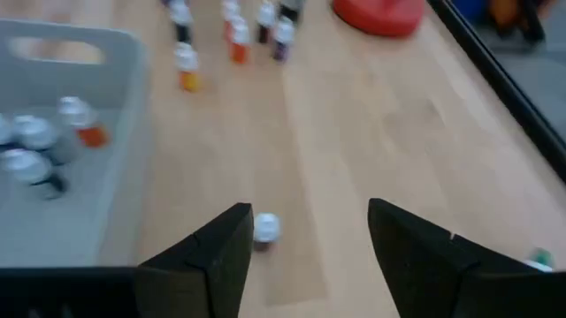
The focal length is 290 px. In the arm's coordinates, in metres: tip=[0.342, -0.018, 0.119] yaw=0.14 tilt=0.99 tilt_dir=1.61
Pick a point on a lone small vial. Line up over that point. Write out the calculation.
Lone small vial: at (263, 229)
Spot straight below the gripper: (273, 282)
Error right in the picture ≈ -0.012 m
Error up in the picture ≈ 0.024 m
Picture right, in the arm's axes = (cos(yaw), sin(yaw)) = (cos(0.14), sin(0.14)) = (0.990, 0.140)
Picture up, in the arm's axes = (-sin(yaw), cos(yaw)) = (-0.140, 0.990)
Move = error right × picture right + error up × picture up = -0.012 × (0.990, 0.140) + 0.024 × (-0.140, 0.990) = (-0.015, 0.022) m
Goal = tip + move = (0.342, -0.018) + (-0.015, 0.022) = (0.327, 0.004) m
Length of the move = √((-0.015)² + 0.022²) = 0.027 m
Lined up already (within 0.02 m)? 0.027 ≥ 0.02, so no
